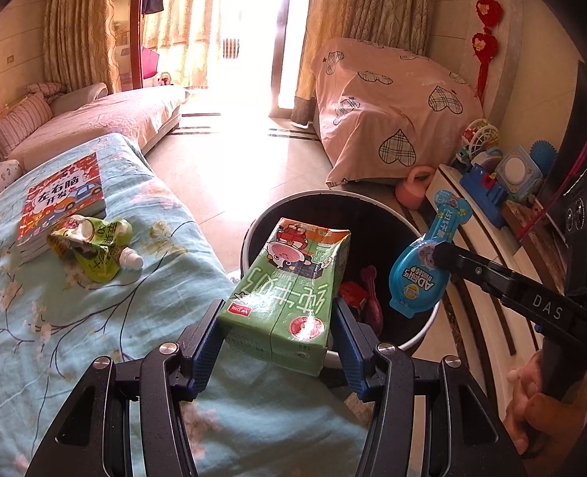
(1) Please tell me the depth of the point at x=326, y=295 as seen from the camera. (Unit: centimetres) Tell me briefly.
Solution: The point at x=326, y=295 is at a depth of 10.4 cm.
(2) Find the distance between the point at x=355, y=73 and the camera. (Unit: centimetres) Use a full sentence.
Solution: Relative to the camera, the point at x=355, y=73 sits at a depth of 109.0 cm.
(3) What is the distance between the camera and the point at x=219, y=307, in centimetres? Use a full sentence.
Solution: The photo places the point at x=219, y=307 at a depth of 10.4 cm.
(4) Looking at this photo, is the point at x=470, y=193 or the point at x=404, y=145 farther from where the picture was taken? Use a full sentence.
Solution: Depth comparison of the point at x=470, y=193 and the point at x=404, y=145: the farther is the point at x=404, y=145.
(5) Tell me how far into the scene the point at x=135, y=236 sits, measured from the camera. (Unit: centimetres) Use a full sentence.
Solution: Judging by eye, the point at x=135, y=236 is 22.5 cm from the camera.
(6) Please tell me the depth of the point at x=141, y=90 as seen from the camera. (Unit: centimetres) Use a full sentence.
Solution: The photo places the point at x=141, y=90 at a depth of 127.9 cm.
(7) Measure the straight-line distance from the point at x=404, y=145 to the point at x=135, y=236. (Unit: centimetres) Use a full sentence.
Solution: Taking depth into account, the point at x=404, y=145 and the point at x=135, y=236 are 116.0 cm apart.
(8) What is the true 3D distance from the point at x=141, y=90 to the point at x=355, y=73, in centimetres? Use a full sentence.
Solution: The point at x=141, y=90 and the point at x=355, y=73 sit about 151.8 cm from each other.
